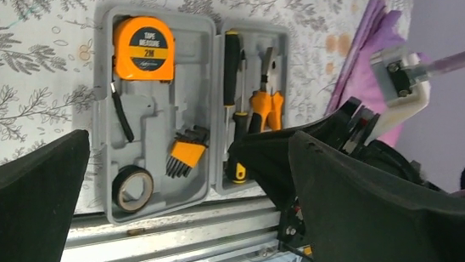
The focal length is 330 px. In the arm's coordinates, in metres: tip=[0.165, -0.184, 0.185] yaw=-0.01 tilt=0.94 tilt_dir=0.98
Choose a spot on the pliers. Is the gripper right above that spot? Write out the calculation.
Pliers: pixel (266, 103)
Spot straight below the gripper: (69, 96)
Error right in the picture ≈ 0.222 m
Error up in the picture ≈ -0.023 m
Picture right, in the arm's axes = (cos(yaw), sin(yaw)) = (cos(-0.01), sin(-0.01)) = (1.000, -0.010)
Picture up, in the arm's axes = (-sin(yaw), cos(yaw)) = (0.010, 1.000)
Move = error right × picture right + error up × picture up = 0.222 × (1.000, -0.010) + (-0.023) × (0.010, 1.000) = (0.222, -0.025) m
New position = tip + move = (0.165, -0.184) + (0.222, -0.025) = (0.387, -0.209) m
Length of the move = √(0.222² + (-0.025)²) = 0.223 m
Lined up (within 0.02 m)? 0.223 ≥ 0.02, so no
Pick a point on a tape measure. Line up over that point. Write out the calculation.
Tape measure: pixel (143, 37)
Spot straight below the gripper: (69, 96)
Error right in the picture ≈ 0.059 m
Error up in the picture ≈ 0.052 m
Picture right, in the arm's axes = (cos(yaw), sin(yaw)) = (cos(-0.01), sin(-0.01)) = (1.000, -0.010)
Picture up, in the arm's axes = (-sin(yaw), cos(yaw)) = (0.010, 1.000)
Move = error right × picture right + error up × picture up = 0.059 × (1.000, -0.010) + 0.052 × (0.010, 1.000) = (0.060, 0.051) m
New position = tip + move = (0.165, -0.184) + (0.060, 0.051) = (0.225, -0.133) m
Length of the move = √(0.060² + 0.051²) = 0.079 m
Lined up already (within 0.02 m)? 0.079 ≥ 0.02, so no
